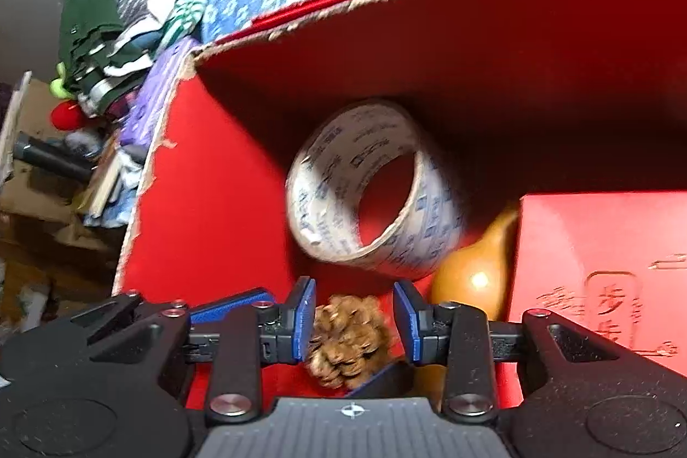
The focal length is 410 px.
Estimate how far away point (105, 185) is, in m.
0.544
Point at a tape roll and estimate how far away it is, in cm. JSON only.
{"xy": [375, 187], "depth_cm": 24.3}
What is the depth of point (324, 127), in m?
0.219
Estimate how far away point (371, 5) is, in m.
0.124
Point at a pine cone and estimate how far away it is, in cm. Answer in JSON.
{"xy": [350, 343], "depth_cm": 20.9}
